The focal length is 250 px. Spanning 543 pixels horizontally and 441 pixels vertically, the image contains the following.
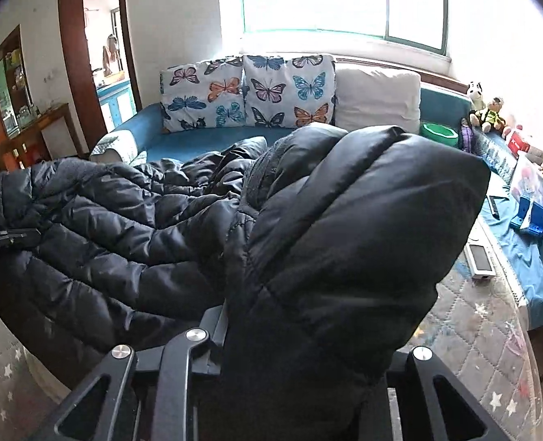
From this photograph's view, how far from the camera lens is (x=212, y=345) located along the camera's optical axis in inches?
3.03

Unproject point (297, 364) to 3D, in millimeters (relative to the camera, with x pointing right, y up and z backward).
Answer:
(8, -42, -65)

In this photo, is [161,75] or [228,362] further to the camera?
[161,75]

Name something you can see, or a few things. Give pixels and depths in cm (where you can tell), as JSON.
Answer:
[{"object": "blue sofa", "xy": [188, 138], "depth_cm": 141.4}, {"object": "doorway", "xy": [103, 42], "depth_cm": 215.1}, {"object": "jacket", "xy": [114, 232], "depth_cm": 22.4}, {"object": "mattress", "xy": [485, 346]}]

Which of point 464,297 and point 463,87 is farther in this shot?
point 463,87

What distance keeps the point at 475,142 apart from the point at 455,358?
66.90 inches

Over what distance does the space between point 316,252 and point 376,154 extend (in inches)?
1.60

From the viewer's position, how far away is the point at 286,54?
1.301m

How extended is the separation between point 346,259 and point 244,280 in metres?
0.040

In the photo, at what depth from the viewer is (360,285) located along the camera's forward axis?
2.61 inches

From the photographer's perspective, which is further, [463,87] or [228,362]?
[463,87]

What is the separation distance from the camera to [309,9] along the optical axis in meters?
1.638

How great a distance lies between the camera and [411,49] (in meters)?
1.600

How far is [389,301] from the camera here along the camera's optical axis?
0.062 meters

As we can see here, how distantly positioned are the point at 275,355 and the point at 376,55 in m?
2.390

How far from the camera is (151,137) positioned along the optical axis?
1.390 metres

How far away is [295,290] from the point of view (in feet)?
0.244

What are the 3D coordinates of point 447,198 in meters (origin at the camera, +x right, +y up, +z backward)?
(0.052, 0.006, -0.061)
